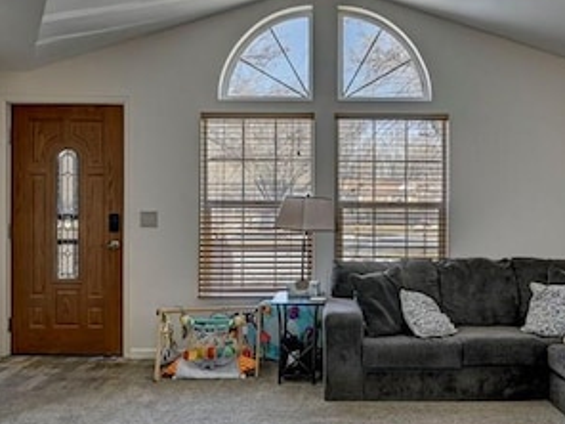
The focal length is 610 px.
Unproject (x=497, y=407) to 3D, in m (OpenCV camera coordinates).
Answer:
(1.35, 1.23, 3.73)

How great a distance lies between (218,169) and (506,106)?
2448mm

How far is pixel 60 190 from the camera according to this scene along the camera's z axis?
5259 millimetres

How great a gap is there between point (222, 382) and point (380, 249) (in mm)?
1668

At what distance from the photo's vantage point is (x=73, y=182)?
5.24m

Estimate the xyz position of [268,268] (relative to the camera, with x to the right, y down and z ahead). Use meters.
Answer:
(-0.11, 0.47, 5.13)

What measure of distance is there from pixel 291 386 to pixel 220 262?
4.25 feet

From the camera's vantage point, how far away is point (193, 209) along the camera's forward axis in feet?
16.9

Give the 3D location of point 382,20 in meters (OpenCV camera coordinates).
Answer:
(0.85, -1.61, 5.10)

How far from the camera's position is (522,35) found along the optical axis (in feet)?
15.5

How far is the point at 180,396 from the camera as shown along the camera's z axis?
417 centimetres

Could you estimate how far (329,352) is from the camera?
395 cm

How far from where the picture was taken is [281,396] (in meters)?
4.11

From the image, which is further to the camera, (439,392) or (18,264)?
(18,264)

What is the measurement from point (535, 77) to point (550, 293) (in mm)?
1869

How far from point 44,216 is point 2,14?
172cm

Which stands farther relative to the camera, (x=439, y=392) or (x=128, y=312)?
(x=128, y=312)

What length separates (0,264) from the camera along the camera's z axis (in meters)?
5.24

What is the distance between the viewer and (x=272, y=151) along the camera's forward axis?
5.14 m

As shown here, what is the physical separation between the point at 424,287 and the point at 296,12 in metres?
2.53
